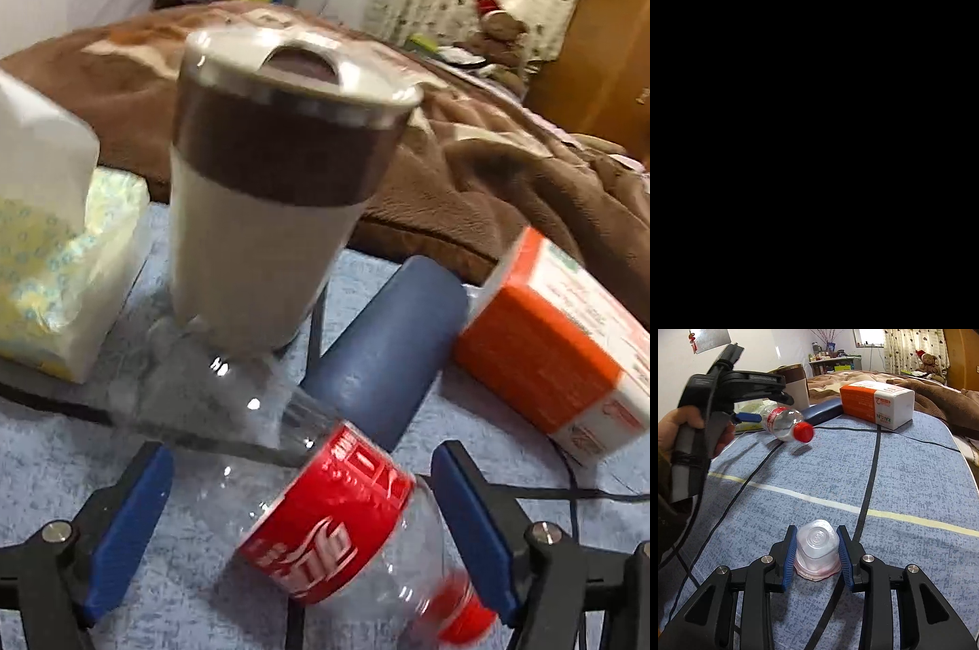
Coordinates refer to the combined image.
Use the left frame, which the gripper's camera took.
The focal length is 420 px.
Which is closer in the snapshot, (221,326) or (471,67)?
(221,326)

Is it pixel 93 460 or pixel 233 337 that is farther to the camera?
pixel 233 337

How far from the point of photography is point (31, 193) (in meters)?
0.13

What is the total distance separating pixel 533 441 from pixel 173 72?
572 mm

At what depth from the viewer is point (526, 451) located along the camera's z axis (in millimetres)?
211

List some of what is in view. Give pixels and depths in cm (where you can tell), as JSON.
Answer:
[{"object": "empty clear plastic bottle", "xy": [325, 521]}, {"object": "yellow tissue pack", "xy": [7, 270], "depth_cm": 12.4}, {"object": "dark blue case", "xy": [387, 350], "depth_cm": 19.6}]

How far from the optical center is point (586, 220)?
49.9 cm

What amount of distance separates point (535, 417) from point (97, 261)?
241 mm

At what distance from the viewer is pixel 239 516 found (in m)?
0.14

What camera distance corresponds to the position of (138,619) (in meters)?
0.11

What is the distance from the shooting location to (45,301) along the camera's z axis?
128 millimetres

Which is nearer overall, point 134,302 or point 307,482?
point 307,482

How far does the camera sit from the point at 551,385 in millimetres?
204

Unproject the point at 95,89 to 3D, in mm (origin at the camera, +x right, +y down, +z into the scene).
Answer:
(-255, -271, 367)

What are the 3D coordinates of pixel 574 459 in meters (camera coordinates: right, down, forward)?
(0.157, 0.082, 0.218)

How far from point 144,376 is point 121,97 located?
37.1 cm

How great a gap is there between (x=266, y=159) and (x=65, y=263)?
87 mm

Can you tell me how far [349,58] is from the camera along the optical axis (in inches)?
5.30
